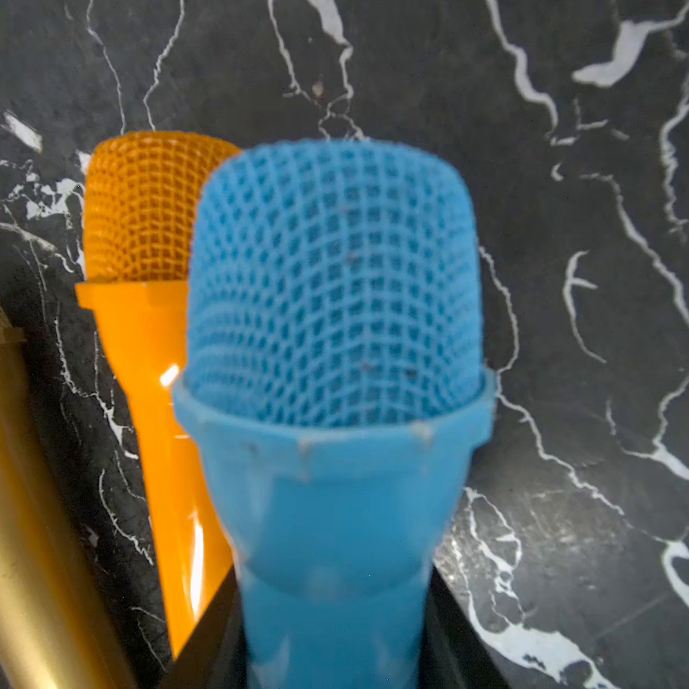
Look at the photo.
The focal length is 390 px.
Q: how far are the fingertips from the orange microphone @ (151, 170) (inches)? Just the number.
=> 4.0
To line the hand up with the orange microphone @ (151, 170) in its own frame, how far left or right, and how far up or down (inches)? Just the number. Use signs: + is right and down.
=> [-1.9, -3.2]
